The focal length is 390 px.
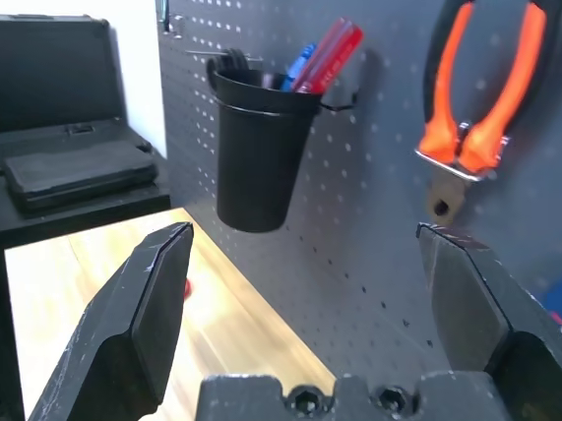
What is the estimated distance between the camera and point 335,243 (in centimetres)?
37.8

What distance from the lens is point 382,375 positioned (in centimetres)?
35.8

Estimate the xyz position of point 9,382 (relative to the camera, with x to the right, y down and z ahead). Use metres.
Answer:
(-0.573, 0.363, 0.801)

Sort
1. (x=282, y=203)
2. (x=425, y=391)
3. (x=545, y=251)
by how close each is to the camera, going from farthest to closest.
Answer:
(x=282, y=203) > (x=545, y=251) > (x=425, y=391)

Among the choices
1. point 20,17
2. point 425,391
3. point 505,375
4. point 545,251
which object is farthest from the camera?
point 20,17

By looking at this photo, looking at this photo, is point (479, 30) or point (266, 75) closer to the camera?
point (479, 30)

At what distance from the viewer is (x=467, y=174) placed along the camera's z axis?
0.233 meters

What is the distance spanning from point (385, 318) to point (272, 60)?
0.275m

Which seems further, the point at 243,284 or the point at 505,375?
the point at 243,284

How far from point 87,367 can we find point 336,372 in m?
0.391

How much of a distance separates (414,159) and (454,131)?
57 mm

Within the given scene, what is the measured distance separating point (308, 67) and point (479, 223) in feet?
0.532

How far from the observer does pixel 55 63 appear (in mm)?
1259

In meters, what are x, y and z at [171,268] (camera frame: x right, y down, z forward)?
(-0.029, 0.015, 0.103)

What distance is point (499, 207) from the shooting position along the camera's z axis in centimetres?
23.9

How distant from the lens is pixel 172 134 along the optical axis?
2.273 feet

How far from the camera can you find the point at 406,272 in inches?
12.21

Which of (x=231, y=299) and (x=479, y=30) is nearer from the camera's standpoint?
(x=479, y=30)

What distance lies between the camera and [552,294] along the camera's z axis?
0.217 meters

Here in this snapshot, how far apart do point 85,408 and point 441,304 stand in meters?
0.090

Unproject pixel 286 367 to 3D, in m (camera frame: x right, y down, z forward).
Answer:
(0.007, 0.177, 0.436)

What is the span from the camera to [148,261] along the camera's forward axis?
9.5cm

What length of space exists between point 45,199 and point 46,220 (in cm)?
5.6
